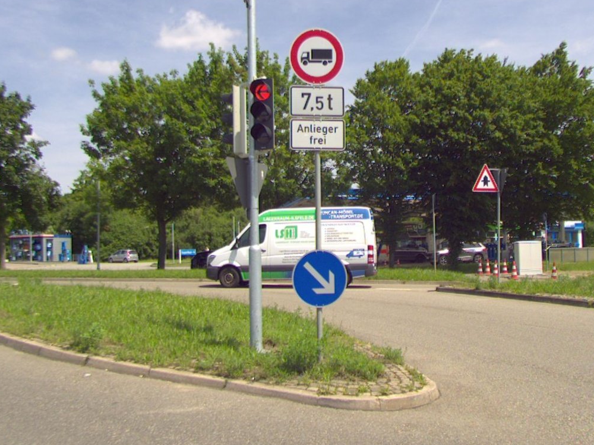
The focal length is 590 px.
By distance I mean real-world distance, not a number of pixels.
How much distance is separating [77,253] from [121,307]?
6820cm

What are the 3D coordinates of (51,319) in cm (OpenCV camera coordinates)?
(-353, 135, 862)

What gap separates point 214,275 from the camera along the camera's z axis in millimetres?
19738

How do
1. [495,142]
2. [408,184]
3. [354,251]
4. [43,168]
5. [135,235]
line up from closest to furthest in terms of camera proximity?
[354,251]
[495,142]
[408,184]
[43,168]
[135,235]

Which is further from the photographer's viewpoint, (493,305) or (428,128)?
(428,128)

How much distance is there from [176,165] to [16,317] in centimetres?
2074

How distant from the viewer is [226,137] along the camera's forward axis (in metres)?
7.67

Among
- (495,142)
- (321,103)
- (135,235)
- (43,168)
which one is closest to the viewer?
(321,103)

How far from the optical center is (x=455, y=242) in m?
31.7

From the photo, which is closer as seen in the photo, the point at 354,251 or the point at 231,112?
the point at 231,112

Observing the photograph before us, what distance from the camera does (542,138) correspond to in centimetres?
2940

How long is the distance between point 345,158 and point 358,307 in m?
18.2

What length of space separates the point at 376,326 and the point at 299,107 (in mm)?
5079

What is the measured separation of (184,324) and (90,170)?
26.2 meters

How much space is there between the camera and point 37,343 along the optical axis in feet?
24.6

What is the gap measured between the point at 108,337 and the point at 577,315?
8530 mm

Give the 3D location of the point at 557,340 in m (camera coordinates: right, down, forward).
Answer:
(3.80, 1.66, 8.42)

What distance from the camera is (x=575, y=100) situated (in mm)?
28839

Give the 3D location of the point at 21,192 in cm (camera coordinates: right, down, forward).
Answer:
(-1739, -182, 3810)

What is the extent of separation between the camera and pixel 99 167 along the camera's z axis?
32204mm

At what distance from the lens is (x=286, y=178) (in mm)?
29077

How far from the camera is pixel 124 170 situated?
124 ft

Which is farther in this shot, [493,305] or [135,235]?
[135,235]
